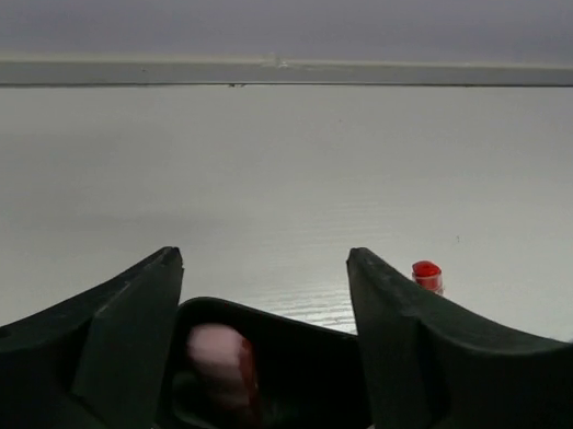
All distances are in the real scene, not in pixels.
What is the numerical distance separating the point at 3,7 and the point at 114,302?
302 mm

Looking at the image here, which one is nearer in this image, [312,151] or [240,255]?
[240,255]

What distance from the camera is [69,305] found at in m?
0.092

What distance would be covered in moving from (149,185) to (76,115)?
78 millimetres

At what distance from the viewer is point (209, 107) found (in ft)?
1.074

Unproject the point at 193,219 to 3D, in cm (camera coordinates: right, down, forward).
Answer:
(-6.2, 0.3, 28.3)

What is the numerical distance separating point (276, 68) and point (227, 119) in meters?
0.078

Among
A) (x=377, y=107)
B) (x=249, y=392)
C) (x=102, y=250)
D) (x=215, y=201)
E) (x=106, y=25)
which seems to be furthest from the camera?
(x=377, y=107)

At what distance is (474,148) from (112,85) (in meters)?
0.298

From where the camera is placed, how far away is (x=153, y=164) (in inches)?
11.65

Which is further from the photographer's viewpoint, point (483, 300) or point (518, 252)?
point (518, 252)

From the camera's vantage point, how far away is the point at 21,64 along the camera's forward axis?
0.322 metres

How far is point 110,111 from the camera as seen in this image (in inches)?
12.16

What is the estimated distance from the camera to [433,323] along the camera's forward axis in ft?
0.262

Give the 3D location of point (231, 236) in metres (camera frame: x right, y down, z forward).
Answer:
(-0.036, 0.015, 0.283)

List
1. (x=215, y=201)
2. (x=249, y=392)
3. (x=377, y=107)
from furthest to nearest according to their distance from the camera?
(x=377, y=107) → (x=215, y=201) → (x=249, y=392)

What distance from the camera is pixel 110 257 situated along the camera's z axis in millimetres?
261

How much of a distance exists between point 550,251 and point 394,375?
0.968ft

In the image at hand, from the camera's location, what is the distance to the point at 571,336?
0.298 metres

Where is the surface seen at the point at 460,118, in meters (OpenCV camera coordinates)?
(0.152, -0.084, 0.373)

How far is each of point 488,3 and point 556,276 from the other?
9.14 inches

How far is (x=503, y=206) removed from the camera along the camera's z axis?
338 mm
